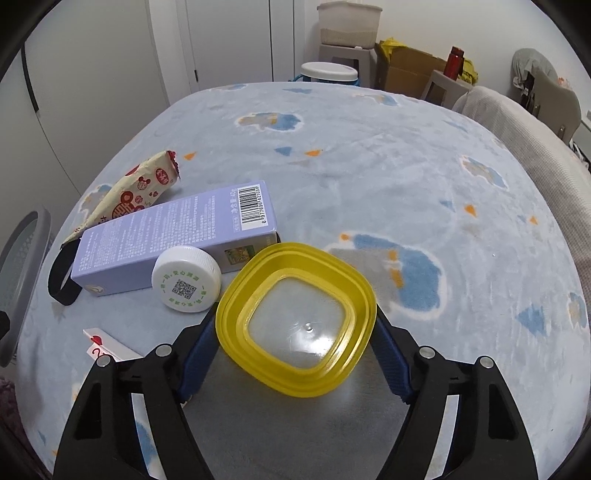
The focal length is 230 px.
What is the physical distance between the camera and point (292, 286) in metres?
0.13

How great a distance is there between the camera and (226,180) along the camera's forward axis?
0.19 m

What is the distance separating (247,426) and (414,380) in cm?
8.3

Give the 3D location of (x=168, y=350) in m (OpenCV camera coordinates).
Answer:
(-0.049, 0.039, 0.071)

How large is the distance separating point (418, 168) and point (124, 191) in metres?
0.27

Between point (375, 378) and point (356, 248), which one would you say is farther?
point (356, 248)

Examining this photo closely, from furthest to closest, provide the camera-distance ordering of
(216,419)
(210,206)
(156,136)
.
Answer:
(156,136)
(210,206)
(216,419)

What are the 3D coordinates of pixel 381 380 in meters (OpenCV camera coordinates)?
(0.045, 0.070, 0.099)

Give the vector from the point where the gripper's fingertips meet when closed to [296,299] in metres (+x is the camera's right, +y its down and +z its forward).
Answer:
(-0.001, -0.007, -0.003)

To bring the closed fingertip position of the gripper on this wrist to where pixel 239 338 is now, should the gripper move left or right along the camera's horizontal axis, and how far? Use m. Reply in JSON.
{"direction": "left", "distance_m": 0.029}

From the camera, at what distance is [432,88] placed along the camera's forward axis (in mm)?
793

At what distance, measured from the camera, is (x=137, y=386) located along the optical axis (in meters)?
0.06

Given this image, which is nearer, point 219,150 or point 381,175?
point 381,175

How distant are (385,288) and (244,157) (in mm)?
171

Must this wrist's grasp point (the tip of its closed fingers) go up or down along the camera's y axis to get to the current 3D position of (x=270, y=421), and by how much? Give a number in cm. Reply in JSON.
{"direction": "down", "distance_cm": 5.0}

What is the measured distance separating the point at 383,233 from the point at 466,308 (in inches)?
3.23

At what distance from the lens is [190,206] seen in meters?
0.13

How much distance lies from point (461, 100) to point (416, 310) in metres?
0.96

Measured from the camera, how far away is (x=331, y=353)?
9.9 cm

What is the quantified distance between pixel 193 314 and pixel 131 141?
0.32 metres

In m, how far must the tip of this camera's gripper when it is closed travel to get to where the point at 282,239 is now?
0.05

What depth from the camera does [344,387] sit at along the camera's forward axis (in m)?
0.10

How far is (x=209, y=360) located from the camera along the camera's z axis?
8.9cm

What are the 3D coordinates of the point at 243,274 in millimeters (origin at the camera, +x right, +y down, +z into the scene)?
(-28, 14, 117)

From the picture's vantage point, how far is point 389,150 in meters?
0.22

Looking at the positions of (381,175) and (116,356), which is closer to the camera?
(116,356)

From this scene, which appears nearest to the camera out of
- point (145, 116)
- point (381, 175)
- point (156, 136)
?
point (381, 175)
